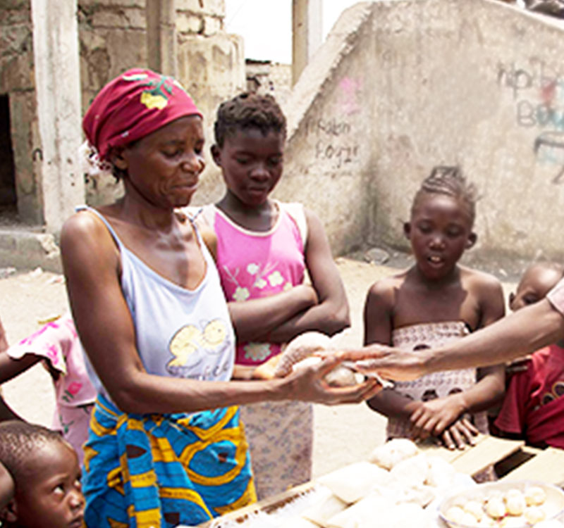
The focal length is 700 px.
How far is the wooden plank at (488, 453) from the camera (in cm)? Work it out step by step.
Endpoints: (451, 464), (523, 443)
Real size ≈ 22.0 cm
Apparent size = √((523 - 451)² + (464 - 443)²) = 75 px
Depth = focal length × real size / apparent size = 700 × 22.0 / 75 = 205.3 cm
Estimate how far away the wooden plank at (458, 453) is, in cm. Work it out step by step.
Endpoints: (418, 448), (493, 438)
Real size ≈ 22.8 cm
Apparent size = √((493 - 418)² + (448 - 438)²) = 76 px
Depth = focal length × real size / apparent size = 700 × 22.8 / 76 = 210.0 cm
